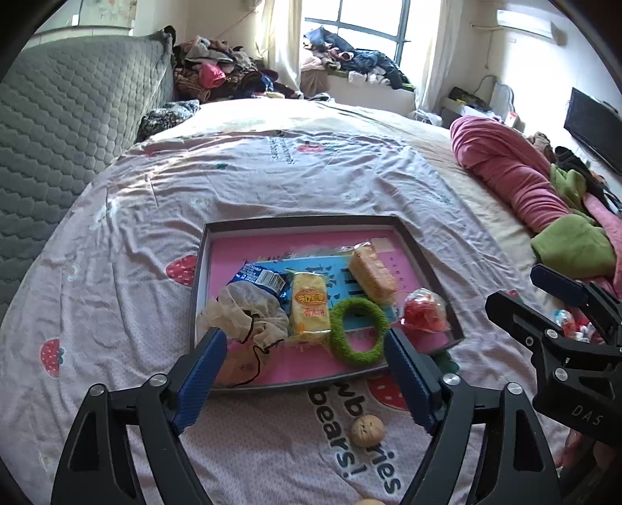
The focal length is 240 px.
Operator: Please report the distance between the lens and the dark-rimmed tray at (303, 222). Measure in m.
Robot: 0.354 metres
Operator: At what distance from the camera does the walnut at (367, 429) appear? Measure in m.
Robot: 0.176 metres
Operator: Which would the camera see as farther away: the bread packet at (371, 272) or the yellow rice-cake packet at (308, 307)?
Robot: the bread packet
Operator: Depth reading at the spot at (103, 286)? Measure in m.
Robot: 0.256 metres
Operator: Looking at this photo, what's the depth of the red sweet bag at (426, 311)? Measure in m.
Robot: 0.227 metres
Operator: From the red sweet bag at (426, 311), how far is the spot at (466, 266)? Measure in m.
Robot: 0.207 metres
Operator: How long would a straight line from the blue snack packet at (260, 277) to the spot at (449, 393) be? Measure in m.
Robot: 0.234 metres
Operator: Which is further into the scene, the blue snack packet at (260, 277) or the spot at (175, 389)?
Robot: the blue snack packet at (260, 277)
